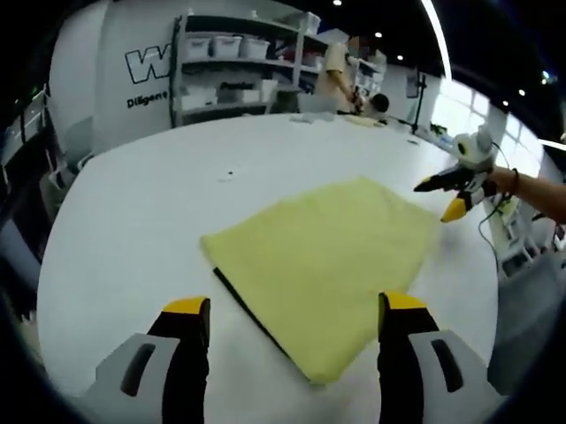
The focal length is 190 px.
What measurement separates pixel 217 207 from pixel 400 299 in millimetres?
266

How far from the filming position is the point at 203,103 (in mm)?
1593

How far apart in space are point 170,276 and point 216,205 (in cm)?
13.9

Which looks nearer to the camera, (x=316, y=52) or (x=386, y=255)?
(x=386, y=255)

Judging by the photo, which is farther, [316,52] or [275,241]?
[316,52]

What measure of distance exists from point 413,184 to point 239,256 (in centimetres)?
49.3

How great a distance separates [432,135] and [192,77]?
3.701 m

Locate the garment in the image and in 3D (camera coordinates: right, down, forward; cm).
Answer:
(327, 265), at (4.7, 6.2, 20.8)

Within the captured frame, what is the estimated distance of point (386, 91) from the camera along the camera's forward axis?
13.034 feet

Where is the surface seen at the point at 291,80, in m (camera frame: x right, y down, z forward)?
(0.074, -2.263, 2.685)

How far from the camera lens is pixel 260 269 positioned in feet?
0.646

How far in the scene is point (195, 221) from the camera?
24.9cm

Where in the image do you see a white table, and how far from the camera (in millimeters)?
(133, 221), 229 millimeters

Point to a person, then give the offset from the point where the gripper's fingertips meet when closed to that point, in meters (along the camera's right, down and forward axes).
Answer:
(340,71), offset (0.442, -1.198, 1.050)

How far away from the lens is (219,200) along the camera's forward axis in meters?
0.293

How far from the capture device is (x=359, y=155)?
54.9 cm

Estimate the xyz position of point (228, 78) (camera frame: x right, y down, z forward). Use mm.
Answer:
(-805, -1838, 2021)

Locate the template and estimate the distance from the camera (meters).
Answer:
(243, 305), 0.164 meters

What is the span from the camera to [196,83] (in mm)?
1783

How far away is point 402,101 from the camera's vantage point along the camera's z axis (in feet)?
12.373

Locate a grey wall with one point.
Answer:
(106, 79)

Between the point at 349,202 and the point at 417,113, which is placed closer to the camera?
the point at 349,202
